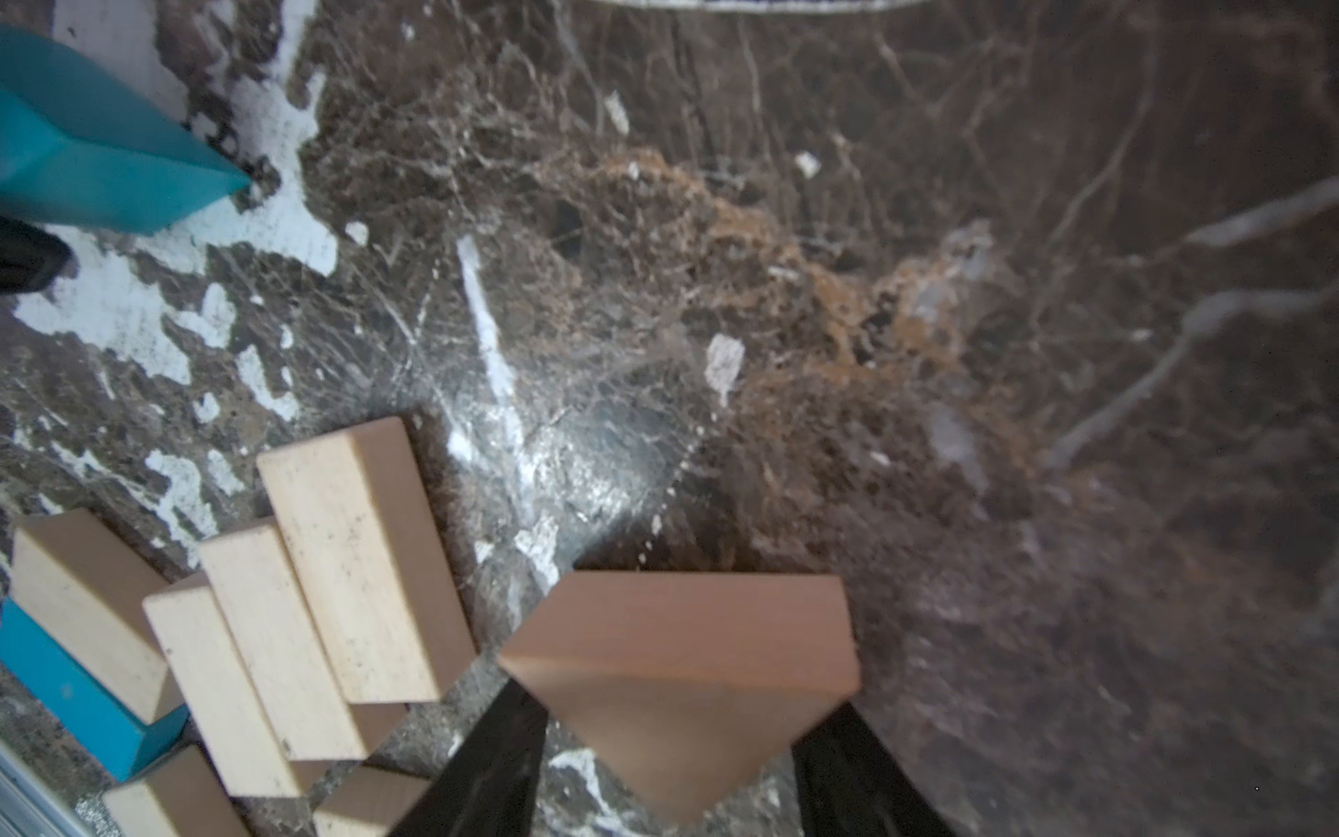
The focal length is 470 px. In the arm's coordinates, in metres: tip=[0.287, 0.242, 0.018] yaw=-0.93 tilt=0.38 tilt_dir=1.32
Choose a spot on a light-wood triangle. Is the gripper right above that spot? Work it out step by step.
Light-wood triangle: pixel (688, 652)
Spot straight below the gripper: (667, 688)
Error right in the picture: about 0.008 m
Error up in the picture: about 0.020 m
Picture right, in the arm's axes = (cos(yaw), sin(yaw)) = (cos(-0.93), sin(-0.93)) = (0.598, -0.802)
Picture up, in the arm's axes = (-sin(yaw), cos(yaw)) = (0.802, 0.598)
Move = error right * picture right + error up * picture up = 0.008 * (0.598, -0.802) + 0.020 * (0.802, 0.598) = (0.021, 0.006) m
Target = tip + move = (0.287, 0.242) + (0.021, 0.006) = (0.308, 0.248) m
Length of the move = sqrt(0.021^2 + 0.006^2) = 0.022 m
Lined up (within 0.02 m)? 0.022 >= 0.02, so no
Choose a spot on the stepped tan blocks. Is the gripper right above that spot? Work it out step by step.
Stepped tan blocks: pixel (356, 558)
Spot straight below the gripper: (667, 688)
Error right in the picture: about -0.069 m
Error up in the picture: about 0.020 m
Picture right, in the arm's axes = (cos(yaw), sin(yaw)) = (cos(-0.93), sin(-0.93)) = (0.598, -0.802)
Picture up, in the arm's axes = (-sin(yaw), cos(yaw)) = (0.802, 0.598)
Move = error right * picture right + error up * picture up = -0.069 * (0.598, -0.802) + 0.020 * (0.802, 0.598) = (-0.025, 0.067) m
Target = tip + move = (0.287, 0.242) + (-0.025, 0.067) = (0.262, 0.309) m
Length of the move = sqrt((-0.025)^2 + 0.067^2) = 0.072 m
Lined up (within 0.02 m)? 0.072 >= 0.02, so no
